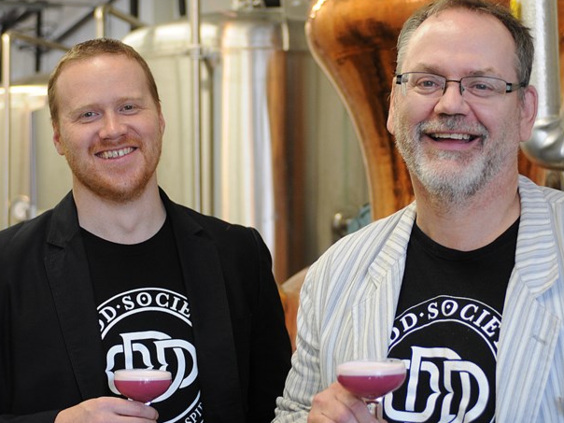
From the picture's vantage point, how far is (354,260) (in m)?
1.98

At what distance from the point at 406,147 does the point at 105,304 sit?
2.38ft

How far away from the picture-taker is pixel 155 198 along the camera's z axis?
231 centimetres

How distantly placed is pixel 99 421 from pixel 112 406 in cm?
4

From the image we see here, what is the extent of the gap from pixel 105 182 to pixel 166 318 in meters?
0.31

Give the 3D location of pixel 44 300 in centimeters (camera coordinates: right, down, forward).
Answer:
(-50, 19, 220)

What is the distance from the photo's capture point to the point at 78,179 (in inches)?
89.0

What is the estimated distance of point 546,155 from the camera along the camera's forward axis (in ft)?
8.82

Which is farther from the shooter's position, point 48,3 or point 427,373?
point 48,3

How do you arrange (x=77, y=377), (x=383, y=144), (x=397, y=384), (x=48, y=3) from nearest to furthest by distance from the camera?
(x=397, y=384), (x=77, y=377), (x=383, y=144), (x=48, y=3)

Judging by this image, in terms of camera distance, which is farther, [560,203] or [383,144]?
[383,144]

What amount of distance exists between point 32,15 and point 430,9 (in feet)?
32.2

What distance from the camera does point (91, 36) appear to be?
414 inches

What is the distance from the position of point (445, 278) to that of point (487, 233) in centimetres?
11

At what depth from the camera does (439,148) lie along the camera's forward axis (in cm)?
182

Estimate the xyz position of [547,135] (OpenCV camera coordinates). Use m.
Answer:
(0.67, -0.19, 2.66)

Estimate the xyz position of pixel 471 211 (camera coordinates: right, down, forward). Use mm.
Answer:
(331, 0, 1839)

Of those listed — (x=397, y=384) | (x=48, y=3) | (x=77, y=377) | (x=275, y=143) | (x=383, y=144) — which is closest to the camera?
(x=397, y=384)

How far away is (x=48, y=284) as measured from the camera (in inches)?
87.2

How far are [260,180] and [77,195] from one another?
212 centimetres

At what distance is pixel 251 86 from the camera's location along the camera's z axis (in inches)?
173

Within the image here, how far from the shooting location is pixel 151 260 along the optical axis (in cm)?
224

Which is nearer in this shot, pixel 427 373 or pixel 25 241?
pixel 427 373
